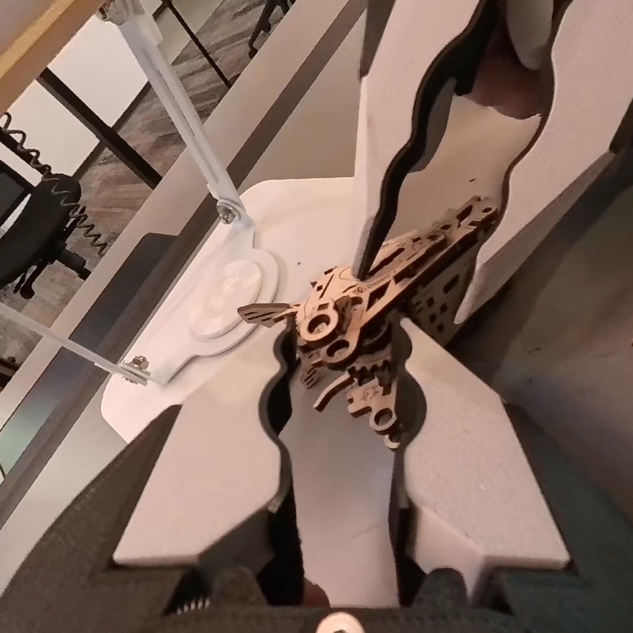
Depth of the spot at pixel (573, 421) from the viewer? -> 0.131 meters
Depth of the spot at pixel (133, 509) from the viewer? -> 0.068 meters
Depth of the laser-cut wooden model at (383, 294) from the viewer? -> 0.147 meters
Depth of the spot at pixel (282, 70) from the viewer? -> 0.491 meters
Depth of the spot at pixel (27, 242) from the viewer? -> 1.578 meters
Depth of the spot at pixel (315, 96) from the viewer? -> 0.404 meters
